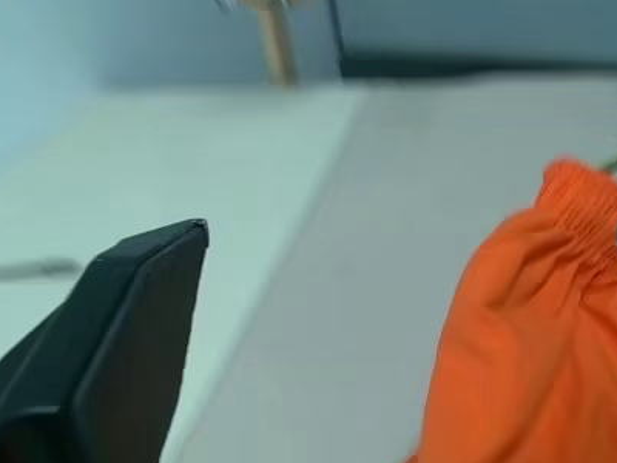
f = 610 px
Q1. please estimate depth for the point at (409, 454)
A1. About 0.318 meters.

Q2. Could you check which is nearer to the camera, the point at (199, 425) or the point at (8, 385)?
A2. The point at (8, 385) is closer to the camera.

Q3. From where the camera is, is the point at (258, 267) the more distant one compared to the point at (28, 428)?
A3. Yep

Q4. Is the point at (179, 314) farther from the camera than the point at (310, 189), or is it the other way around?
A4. The point at (310, 189).

